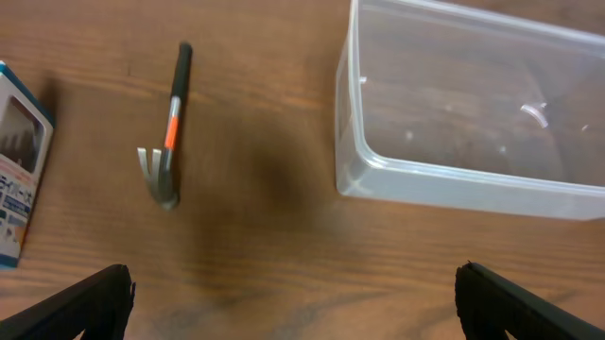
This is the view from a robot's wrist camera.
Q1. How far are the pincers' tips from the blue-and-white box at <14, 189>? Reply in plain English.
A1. Right now, the blue-and-white box at <14, 189> is 0.256m from the gripper tips.

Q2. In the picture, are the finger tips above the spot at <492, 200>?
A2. No.

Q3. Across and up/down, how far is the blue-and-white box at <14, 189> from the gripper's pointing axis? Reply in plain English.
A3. To line the gripper up with the blue-and-white box at <14, 189> in its own frame, it should move 0.218m left and 0.042m down.

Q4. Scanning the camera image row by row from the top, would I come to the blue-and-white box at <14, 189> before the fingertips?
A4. Yes.

